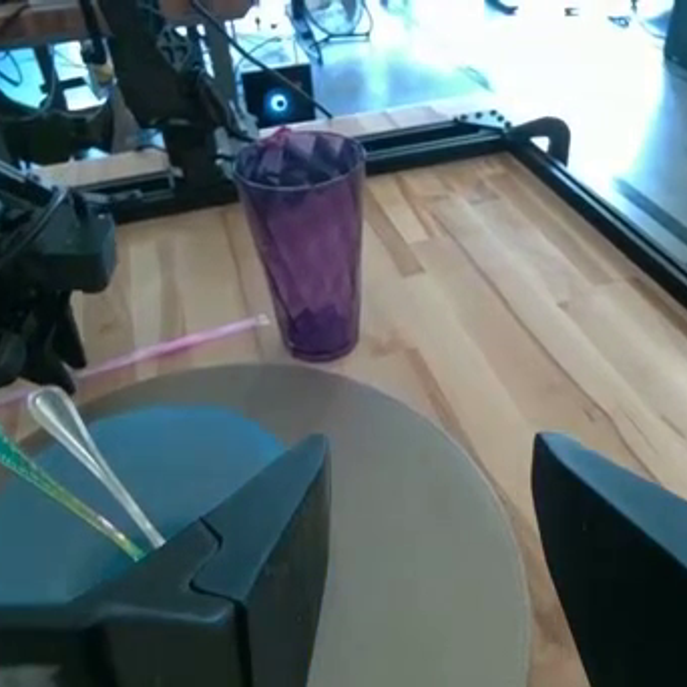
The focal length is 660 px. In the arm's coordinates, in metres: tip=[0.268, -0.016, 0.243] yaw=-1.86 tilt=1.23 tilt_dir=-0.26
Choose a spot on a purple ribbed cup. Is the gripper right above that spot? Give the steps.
Purple ribbed cup: at (300, 169)
Going straight down, the gripper lands: below the image
Offset right in the image ~ -0.080 m
Offset up in the image ~ 0.374 m
Image right, in the arm's axes = (cos(yaw), sin(yaw)) = (cos(-1.86), sin(-1.86)) = (-0.285, -0.958)
Image up, in the arm's axes = (-sin(yaw), cos(yaw)) = (0.958, -0.285)
Move = offset right * image right + offset up * image up = -0.080 * (-0.285, -0.958) + 0.374 * (0.958, -0.285) = (0.381, -0.030) m
Goal = tip + move = (0.268, -0.016) + (0.381, -0.030) = (0.649, -0.046) m
Distance to move = sqrt(0.381**2 + (-0.030)**2) = 0.382 m
Lined up (within 0.02 m)? 0.382 >= 0.02, so no
